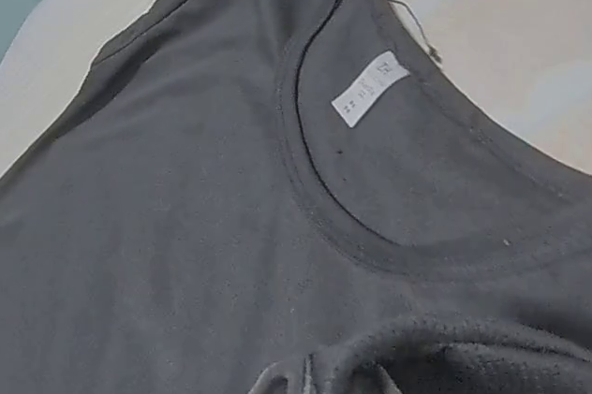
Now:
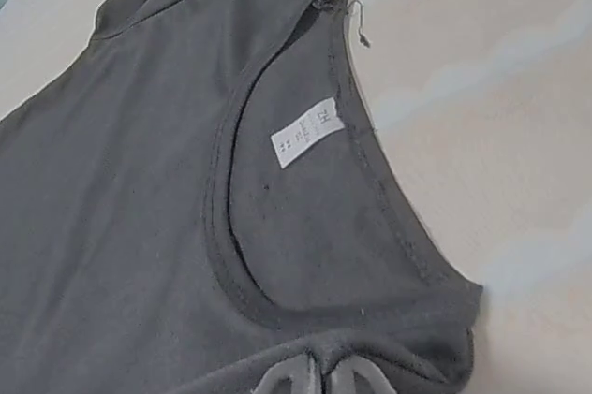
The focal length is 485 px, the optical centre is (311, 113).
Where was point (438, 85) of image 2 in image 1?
[544, 98]
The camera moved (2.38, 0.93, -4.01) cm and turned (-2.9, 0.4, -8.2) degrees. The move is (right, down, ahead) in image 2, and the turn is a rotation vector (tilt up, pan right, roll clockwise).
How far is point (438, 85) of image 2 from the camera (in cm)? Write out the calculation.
Same point in image 1: (544, 98)
Lens distortion: too large to triangulate
Depth ~ 18.7 cm
